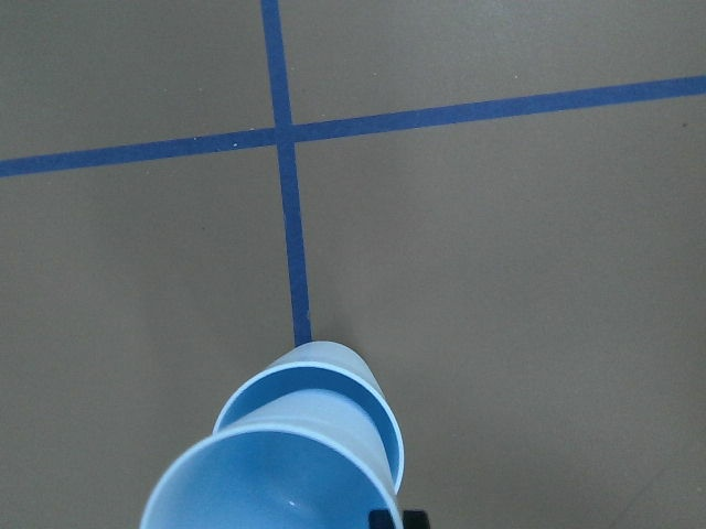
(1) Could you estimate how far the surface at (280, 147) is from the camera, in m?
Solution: 0.287 m
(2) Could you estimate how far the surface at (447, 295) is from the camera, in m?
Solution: 0.282 m
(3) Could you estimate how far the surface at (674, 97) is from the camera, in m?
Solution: 0.274 m
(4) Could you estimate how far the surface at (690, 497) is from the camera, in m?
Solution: 0.274 m
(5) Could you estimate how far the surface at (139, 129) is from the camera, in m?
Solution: 0.292 m
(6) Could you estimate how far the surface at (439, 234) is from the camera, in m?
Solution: 0.282 m
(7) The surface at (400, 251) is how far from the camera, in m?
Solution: 0.284 m
